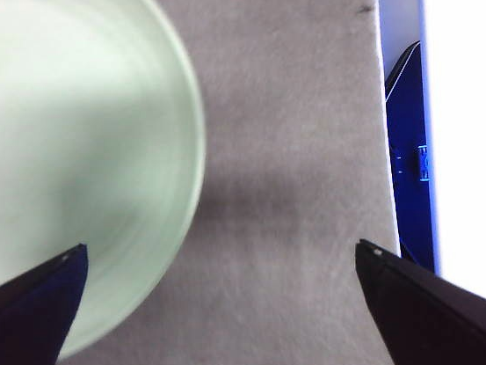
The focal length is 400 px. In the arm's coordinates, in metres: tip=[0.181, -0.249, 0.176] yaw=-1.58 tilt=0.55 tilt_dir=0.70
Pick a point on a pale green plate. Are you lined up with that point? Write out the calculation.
Pale green plate: pixel (70, 127)
Spot straight below the gripper: (309, 223)
Gap right in the picture ≈ -0.103 m
Gap up in the picture ≈ 0.056 m
Picture right, in the arm's axes = (cos(yaw), sin(yaw)) = (cos(-1.58), sin(-1.58)) = (-0.009, -1.000)
Picture up, in the arm's axes = (-sin(yaw), cos(yaw)) = (1.000, -0.009)
Move = gap right × picture right + gap up × picture up = -0.103 × (-0.009, -1.000) + 0.056 × (1.000, -0.009) = (0.057, 0.102) m
Target = tip + move = (0.181, -0.249) + (0.057, 0.102) = (0.238, -0.147) m
Distance to move = √(0.057² + 0.102²) = 0.117 m
Lined up (within 0.02 m)? 0.117 ≥ 0.02, so no
